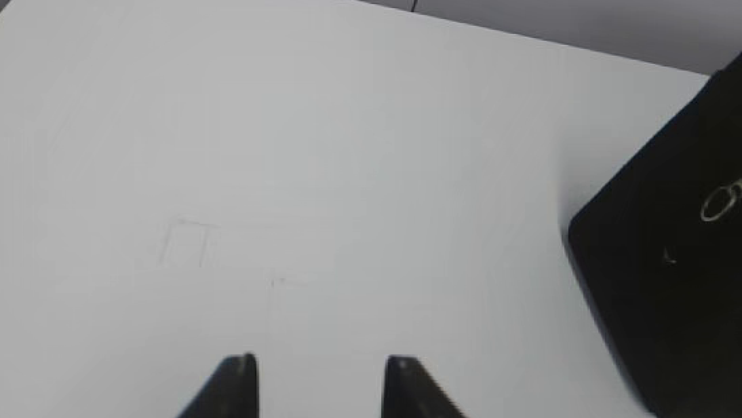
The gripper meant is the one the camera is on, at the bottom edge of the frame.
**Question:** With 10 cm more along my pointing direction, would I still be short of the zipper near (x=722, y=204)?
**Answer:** Yes.

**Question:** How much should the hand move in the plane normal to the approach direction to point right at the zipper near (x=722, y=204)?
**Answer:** Right by 20.1 cm and down by 3.5 cm.

